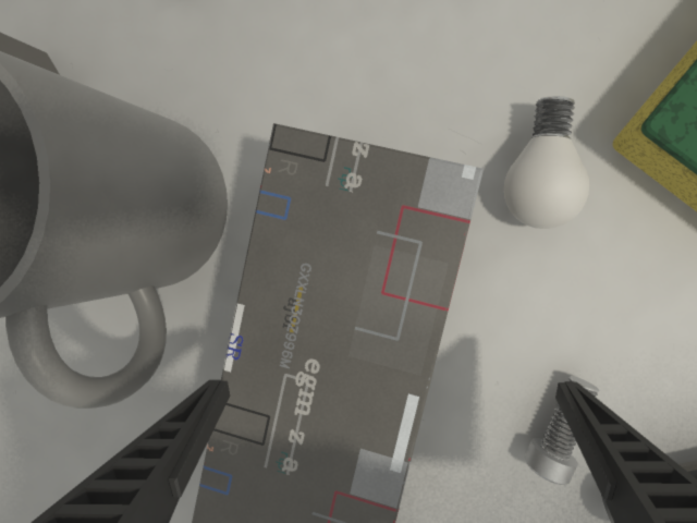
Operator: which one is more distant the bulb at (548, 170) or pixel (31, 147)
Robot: Pixel (31, 147) is the farther one.
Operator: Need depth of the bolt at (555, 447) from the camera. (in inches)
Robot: 6.7 in or so.
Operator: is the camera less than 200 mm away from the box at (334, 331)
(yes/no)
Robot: yes
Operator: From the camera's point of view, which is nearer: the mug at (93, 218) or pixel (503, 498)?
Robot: Closer: the mug at (93, 218)
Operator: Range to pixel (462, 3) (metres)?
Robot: 0.181 m from the camera.
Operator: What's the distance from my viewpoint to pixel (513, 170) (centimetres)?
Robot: Approximately 16.1 cm.
